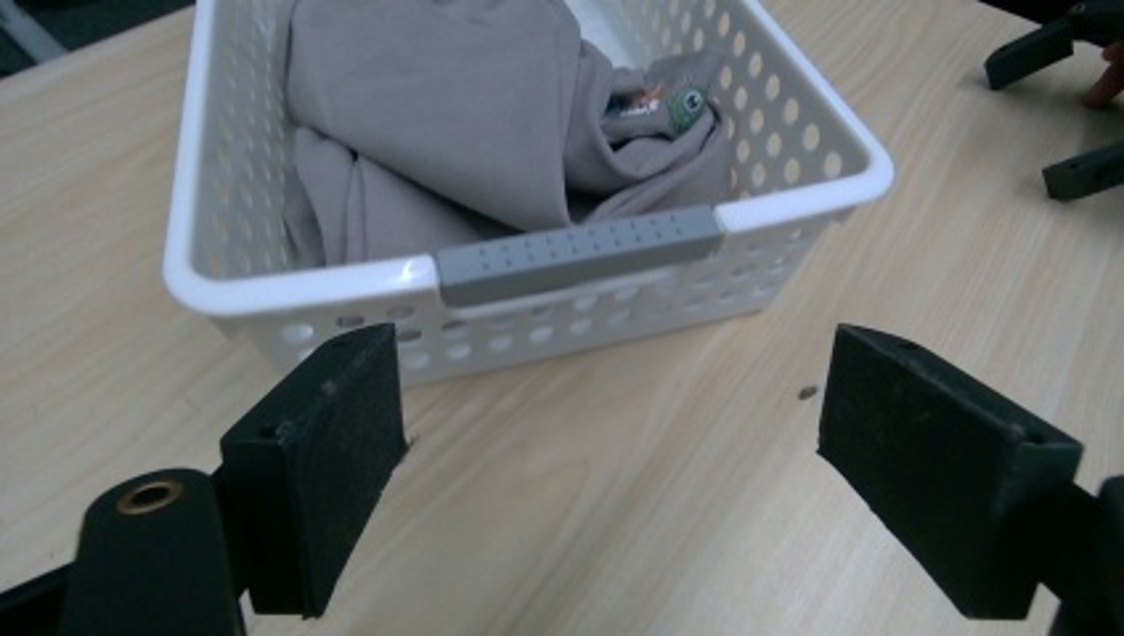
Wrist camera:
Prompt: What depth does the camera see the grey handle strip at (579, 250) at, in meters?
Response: 0.154 meters

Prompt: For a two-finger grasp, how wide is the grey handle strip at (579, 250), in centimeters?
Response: 1.5 centimeters

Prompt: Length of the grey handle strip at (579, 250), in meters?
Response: 0.078 meters

